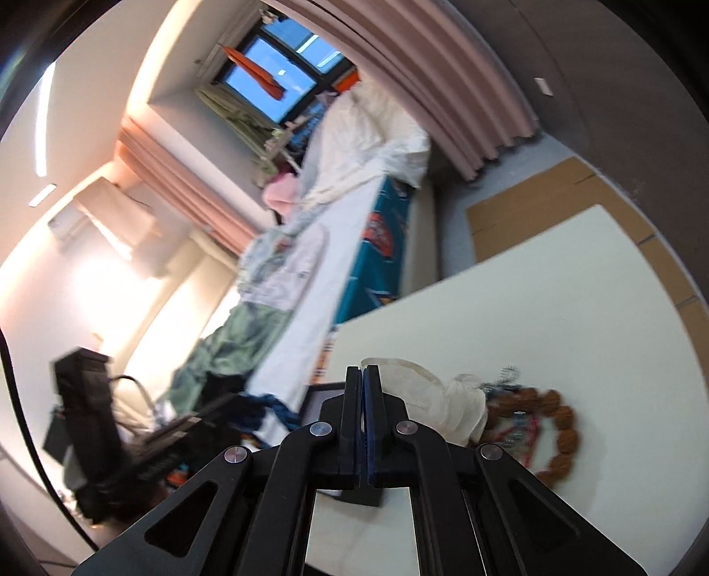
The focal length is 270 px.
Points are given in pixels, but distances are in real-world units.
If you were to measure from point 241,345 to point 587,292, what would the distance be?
71.0cm

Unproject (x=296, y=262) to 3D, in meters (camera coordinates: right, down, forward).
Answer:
(-0.217, -0.152, 0.940)

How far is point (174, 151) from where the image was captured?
5.648ft

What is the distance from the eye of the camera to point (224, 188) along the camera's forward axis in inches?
77.92

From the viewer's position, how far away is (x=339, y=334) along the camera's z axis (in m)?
0.453

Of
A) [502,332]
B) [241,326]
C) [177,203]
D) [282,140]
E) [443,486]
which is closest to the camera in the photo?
[443,486]

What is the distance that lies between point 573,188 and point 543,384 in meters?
1.086

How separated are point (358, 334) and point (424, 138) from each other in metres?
1.150

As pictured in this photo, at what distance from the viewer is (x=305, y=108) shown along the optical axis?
2.162 metres

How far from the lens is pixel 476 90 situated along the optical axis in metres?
1.010

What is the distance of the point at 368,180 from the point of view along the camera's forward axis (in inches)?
42.18

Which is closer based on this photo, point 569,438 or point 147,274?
point 569,438

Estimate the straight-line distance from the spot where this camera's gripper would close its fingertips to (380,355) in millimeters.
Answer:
226

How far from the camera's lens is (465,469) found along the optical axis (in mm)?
62

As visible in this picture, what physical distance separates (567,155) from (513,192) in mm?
397

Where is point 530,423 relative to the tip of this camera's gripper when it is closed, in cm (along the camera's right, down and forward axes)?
(12.8, 5.2, 3.2)

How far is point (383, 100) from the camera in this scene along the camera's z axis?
4.226 feet

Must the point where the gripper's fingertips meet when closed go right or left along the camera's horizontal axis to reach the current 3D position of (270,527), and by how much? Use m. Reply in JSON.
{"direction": "left", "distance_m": 0.019}

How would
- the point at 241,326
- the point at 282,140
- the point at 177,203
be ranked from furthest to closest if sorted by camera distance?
the point at 177,203, the point at 282,140, the point at 241,326

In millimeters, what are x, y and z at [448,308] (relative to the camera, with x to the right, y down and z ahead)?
(108, 4, 315)

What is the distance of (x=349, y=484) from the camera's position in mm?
64

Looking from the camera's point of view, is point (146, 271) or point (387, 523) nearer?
point (387, 523)

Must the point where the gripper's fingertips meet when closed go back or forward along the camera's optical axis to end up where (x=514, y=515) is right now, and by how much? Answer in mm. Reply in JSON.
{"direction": "back", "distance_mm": 89}

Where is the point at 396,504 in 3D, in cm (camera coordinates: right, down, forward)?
(3.5, 17.9, 19.6)

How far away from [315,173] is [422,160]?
822 millimetres

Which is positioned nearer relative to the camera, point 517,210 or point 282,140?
point 517,210

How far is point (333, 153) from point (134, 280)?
1905 millimetres
